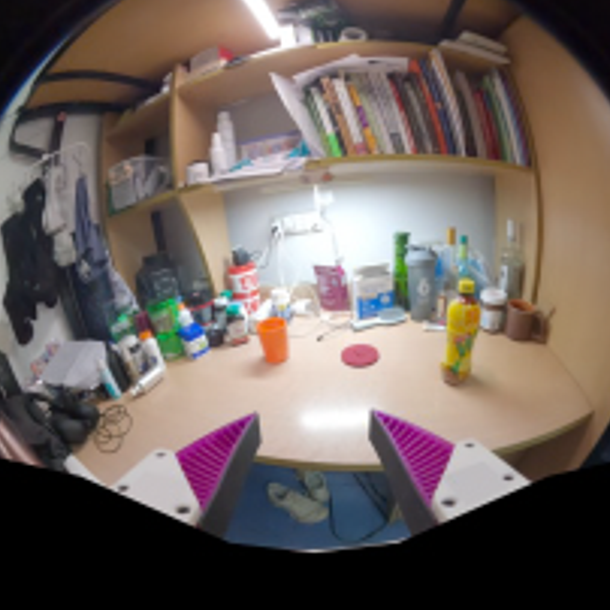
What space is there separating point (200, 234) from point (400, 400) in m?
0.708

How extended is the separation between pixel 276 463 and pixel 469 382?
0.412m

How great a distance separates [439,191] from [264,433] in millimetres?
968

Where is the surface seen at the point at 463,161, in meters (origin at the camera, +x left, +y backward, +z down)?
(-0.379, -0.480, -0.354)

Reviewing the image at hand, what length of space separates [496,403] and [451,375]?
4.59 inches

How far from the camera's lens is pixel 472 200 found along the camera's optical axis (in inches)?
32.05

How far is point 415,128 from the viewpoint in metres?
0.514

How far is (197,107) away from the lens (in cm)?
62.2

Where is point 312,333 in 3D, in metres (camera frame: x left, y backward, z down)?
(-0.022, -0.767, 0.083)

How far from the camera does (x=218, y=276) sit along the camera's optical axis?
870 millimetres

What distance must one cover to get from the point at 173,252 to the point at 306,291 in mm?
660

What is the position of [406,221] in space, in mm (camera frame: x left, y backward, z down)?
(-379, -913, -317)

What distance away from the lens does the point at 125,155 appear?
27.17 inches

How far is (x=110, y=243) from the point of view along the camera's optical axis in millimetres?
714

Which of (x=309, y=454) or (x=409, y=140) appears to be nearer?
(x=309, y=454)

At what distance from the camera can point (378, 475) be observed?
1001 millimetres

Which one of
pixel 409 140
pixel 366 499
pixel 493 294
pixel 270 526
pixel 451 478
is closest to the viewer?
pixel 451 478

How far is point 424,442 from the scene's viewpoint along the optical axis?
0.323 feet

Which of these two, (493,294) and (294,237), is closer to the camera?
(493,294)

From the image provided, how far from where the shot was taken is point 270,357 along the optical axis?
63.5 cm

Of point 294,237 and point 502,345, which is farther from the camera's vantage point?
point 294,237

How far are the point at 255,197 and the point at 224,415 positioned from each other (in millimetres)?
815

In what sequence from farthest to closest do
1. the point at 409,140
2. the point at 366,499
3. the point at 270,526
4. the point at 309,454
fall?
the point at 366,499
the point at 270,526
the point at 409,140
the point at 309,454
